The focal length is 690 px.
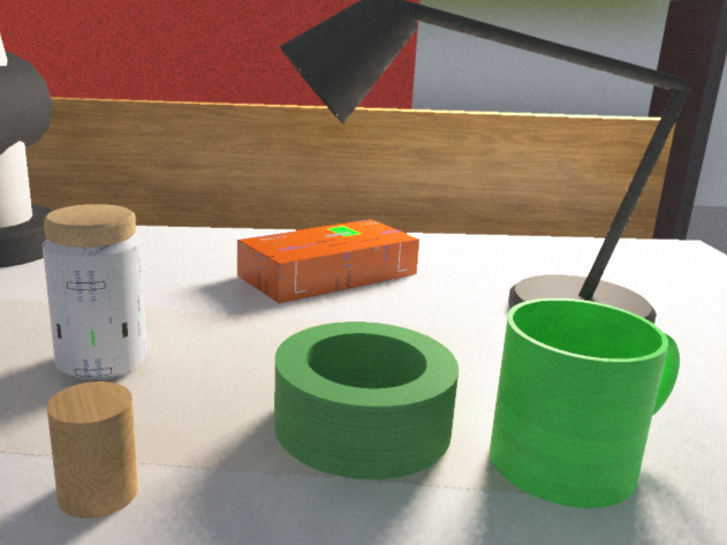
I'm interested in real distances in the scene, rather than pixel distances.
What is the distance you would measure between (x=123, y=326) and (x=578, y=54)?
41.1 cm

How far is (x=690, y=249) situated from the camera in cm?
87.5

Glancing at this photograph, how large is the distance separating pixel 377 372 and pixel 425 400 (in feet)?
0.300

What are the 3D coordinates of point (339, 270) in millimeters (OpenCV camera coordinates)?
(-24, -2, 665)

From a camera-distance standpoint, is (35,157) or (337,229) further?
(35,157)

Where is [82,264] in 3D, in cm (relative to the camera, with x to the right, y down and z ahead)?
(-18.6, -0.5, 44.5)

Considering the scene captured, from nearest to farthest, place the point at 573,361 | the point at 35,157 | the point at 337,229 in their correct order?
the point at 573,361 → the point at 337,229 → the point at 35,157

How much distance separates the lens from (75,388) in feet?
1.182

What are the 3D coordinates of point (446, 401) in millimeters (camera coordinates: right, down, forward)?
(48, 76, 407)

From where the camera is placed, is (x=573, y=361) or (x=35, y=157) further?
(x=35, y=157)

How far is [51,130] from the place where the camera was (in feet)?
3.053

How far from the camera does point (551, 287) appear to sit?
2.179 ft

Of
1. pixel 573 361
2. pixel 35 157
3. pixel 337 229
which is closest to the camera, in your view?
pixel 573 361

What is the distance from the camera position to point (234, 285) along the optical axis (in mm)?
673

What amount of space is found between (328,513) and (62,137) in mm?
763

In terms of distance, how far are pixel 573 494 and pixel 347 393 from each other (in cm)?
13.5

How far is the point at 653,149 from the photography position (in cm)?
60.4

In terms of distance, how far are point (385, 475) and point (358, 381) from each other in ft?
0.313

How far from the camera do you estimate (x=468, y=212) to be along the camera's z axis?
102.0 cm

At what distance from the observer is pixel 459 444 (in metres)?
0.436

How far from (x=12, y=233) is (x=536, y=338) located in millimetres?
528

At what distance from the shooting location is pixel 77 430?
0.331 meters
